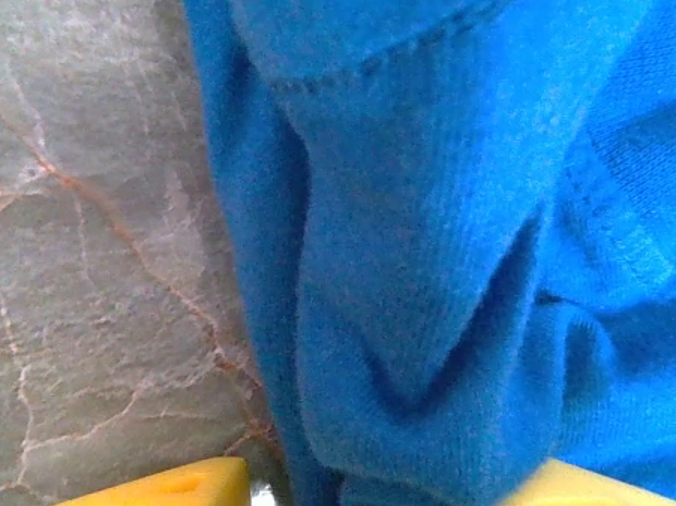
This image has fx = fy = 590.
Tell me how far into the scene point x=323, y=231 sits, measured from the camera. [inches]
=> roughly 2.7 inches
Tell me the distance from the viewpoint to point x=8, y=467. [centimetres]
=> roughly 8.0 centimetres
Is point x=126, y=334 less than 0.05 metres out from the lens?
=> no
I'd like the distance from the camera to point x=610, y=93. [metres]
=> roughly 0.096 metres
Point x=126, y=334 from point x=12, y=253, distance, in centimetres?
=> roughly 1.8 centimetres
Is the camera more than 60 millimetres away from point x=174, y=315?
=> yes
